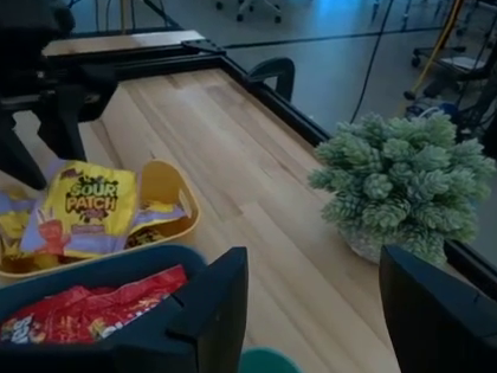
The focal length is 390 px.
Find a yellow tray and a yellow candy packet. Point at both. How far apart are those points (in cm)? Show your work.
Yellow tray: at (163, 186), depth ≈ 36.3 cm
Yellow candy packet: at (84, 210), depth ≈ 29.1 cm
Difference in the image plane ≈ 4.6 cm
Depth difference = 36.3 − 29.1 = 7.2 cm
Total distance = √(difference in the image plane² + depth difference²) = √(4.6² + 7.2²) = 8.5 cm
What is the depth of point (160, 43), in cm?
70.3
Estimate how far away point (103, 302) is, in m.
0.247
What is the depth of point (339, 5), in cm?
446.8
